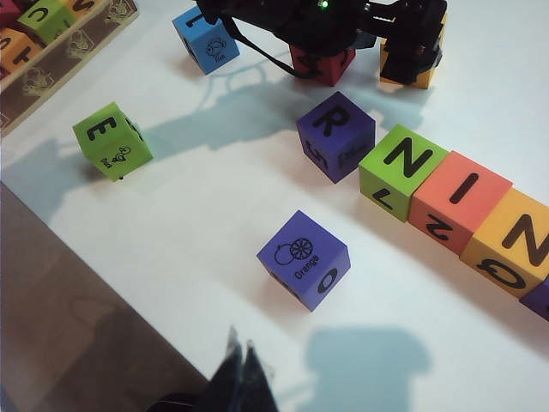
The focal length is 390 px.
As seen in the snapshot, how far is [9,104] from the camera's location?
49.6 centimetres

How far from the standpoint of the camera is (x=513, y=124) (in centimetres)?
36.9

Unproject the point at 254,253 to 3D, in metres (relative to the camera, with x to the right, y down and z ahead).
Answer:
(-0.024, 0.046, 0.368)

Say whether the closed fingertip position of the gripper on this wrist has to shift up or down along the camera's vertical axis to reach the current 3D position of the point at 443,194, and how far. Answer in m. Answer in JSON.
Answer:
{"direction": "up", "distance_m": 0.045}

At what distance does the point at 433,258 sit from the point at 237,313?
17.6 centimetres

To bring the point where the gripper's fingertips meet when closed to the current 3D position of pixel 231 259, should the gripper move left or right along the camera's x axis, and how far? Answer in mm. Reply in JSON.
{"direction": "left", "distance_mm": 37}

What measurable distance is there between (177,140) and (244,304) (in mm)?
210

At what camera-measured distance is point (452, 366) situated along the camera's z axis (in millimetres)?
294

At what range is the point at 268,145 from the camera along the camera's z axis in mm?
420

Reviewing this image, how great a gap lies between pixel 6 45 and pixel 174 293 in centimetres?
41.6

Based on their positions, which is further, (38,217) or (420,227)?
(38,217)

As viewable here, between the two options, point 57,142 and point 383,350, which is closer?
point 383,350

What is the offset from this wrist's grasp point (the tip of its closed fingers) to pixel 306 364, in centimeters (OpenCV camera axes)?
(3.1, 9.2, 22.1)

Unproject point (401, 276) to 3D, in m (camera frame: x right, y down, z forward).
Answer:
(0.104, 0.061, 0.330)

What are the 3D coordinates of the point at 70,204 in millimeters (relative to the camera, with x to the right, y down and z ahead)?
(-235, 0, 442)

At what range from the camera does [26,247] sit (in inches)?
55.16

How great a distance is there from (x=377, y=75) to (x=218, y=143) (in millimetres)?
191

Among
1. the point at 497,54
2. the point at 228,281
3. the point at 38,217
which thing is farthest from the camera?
the point at 38,217

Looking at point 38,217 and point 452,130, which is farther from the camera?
point 38,217

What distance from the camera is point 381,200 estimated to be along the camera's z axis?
350 mm

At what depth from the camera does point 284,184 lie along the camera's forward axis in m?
0.394

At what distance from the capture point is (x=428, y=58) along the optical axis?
29.6 cm

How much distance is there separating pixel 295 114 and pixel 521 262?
0.851 feet

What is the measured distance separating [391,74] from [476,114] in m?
0.131

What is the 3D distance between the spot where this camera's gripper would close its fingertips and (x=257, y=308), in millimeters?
255

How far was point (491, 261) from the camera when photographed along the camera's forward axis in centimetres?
28.9

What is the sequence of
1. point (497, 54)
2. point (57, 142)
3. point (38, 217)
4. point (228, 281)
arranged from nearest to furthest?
point (228, 281) < point (497, 54) < point (38, 217) < point (57, 142)
